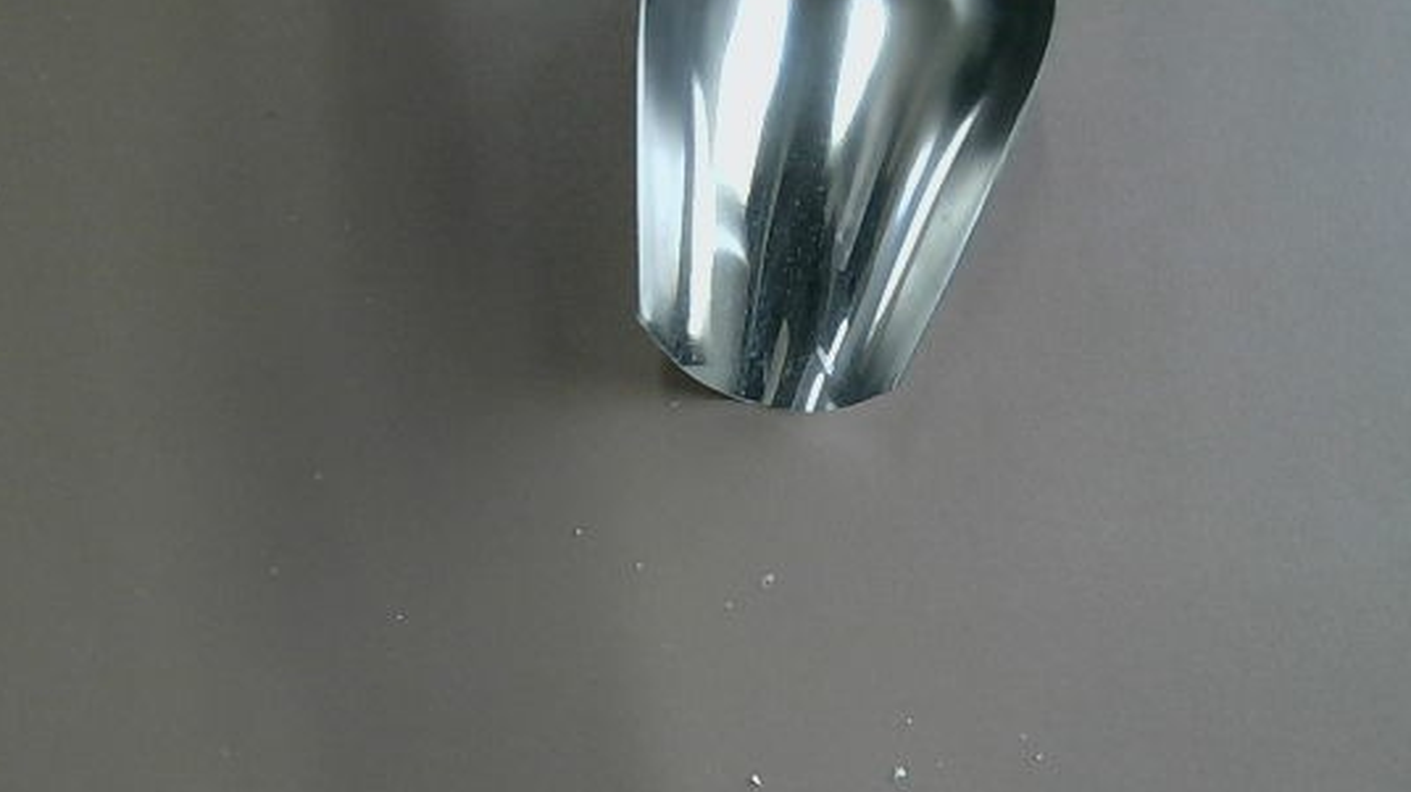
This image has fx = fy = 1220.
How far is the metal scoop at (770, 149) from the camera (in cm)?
30.8
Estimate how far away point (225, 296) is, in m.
0.33
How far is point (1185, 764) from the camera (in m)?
0.33
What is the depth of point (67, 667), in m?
0.34
